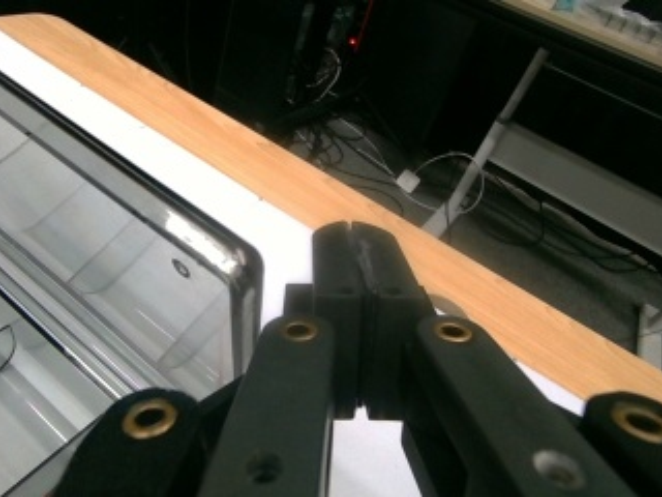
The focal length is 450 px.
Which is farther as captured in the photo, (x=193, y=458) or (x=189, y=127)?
(x=189, y=127)

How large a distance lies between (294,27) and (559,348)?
1.349 metres

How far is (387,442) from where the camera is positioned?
0.218m

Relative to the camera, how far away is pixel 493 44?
1355mm

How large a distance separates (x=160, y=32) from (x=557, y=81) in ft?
3.723

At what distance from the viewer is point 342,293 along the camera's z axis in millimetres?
83

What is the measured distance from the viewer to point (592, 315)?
4.813ft

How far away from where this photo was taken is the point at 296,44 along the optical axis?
150.2cm

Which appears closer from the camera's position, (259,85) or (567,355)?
(567,355)

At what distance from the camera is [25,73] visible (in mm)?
366

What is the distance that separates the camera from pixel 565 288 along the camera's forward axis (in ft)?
5.012

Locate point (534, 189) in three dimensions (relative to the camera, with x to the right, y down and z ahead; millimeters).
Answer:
(810, -235, 1818)

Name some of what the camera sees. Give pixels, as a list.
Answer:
- lid (133, 249)

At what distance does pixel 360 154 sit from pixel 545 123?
68.4cm

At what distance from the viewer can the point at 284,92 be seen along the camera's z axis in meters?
1.577

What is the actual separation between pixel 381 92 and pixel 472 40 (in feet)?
1.463

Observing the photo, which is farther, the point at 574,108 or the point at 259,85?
the point at 259,85

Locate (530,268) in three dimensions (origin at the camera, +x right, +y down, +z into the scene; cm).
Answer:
(68.2, 6.7, 156.3)
